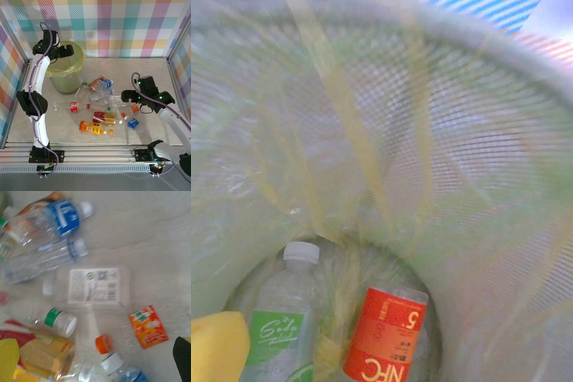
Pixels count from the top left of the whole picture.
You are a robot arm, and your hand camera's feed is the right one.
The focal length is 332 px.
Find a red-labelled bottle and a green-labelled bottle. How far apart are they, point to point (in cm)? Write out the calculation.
Red-labelled bottle: at (386, 341), depth ~ 28.6 cm
Green-labelled bottle: at (280, 337), depth ~ 26.5 cm
Offset across the image ~ 8.4 cm
Depth offset = 28.6 - 26.5 = 2.1 cm
Total distance = sqrt(offset across the image**2 + depth offset**2) = sqrt(8.4**2 + 2.1**2) = 8.7 cm
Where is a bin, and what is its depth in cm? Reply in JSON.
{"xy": [525, 169], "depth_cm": 15.3}
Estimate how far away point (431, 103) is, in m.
0.138
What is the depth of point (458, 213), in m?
0.211
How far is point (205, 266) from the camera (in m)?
0.212
